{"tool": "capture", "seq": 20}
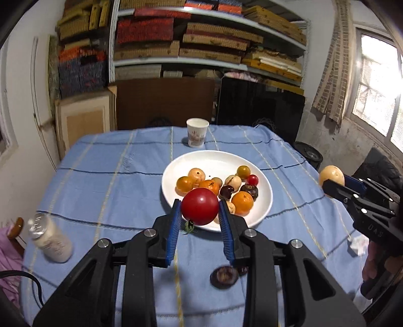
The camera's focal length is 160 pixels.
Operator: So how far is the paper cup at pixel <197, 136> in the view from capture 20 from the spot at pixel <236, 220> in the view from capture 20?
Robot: 41.6 centimeters
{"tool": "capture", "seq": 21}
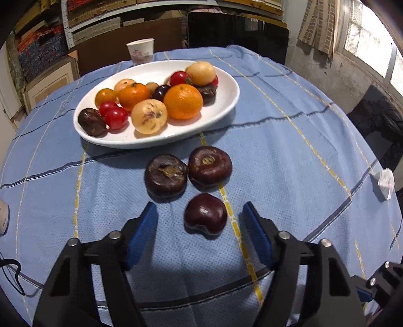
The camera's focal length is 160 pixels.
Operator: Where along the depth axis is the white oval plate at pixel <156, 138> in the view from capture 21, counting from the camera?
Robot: 13.1 centimeters
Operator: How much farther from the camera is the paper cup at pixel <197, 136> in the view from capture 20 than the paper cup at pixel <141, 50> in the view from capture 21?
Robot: 20.1 centimeters
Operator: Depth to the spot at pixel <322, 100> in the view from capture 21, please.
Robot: 24.8 centimeters
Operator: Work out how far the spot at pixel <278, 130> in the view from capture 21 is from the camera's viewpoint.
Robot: 19.6 centimeters
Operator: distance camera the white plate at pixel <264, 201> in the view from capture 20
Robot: 32.2 centimeters
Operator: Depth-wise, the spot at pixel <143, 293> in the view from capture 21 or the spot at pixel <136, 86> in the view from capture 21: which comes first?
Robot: the spot at pixel <143, 293> in the view from capture 21
